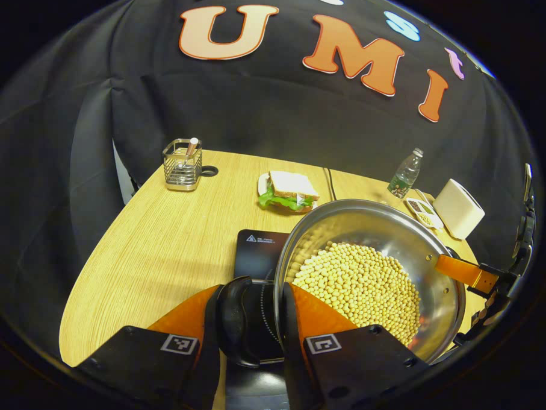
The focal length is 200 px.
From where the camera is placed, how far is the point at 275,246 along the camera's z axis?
28.2cm

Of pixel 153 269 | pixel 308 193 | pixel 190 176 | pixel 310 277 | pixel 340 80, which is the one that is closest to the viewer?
pixel 310 277

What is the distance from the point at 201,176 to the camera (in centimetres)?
47.4

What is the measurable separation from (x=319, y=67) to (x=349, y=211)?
0.57m

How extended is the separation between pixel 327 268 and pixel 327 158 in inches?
23.17

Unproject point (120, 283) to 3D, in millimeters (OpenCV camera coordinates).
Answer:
(-219, 135, 195)

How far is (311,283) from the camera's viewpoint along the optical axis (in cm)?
19.7

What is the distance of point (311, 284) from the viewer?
7.75 inches

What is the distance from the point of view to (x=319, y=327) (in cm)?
7.9

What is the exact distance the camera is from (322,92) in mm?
538

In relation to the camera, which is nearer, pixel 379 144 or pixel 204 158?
pixel 204 158

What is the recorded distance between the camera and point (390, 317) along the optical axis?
0.572 ft

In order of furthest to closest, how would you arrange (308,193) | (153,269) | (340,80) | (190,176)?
1. (340,80)
2. (308,193)
3. (190,176)
4. (153,269)

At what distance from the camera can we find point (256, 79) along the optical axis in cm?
51.3

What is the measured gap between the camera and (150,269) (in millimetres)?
235

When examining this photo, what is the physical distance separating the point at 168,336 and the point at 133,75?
843 mm

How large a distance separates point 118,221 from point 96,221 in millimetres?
343

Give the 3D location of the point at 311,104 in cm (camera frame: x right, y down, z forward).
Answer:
(14.3, -38.8, 57.3)

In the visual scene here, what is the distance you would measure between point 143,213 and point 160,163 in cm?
54.4

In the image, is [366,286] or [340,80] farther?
[340,80]

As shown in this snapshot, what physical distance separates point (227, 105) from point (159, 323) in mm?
698

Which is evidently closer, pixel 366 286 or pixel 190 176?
pixel 366 286

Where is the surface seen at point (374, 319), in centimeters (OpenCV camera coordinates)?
(13.1, 15.8, 17.3)
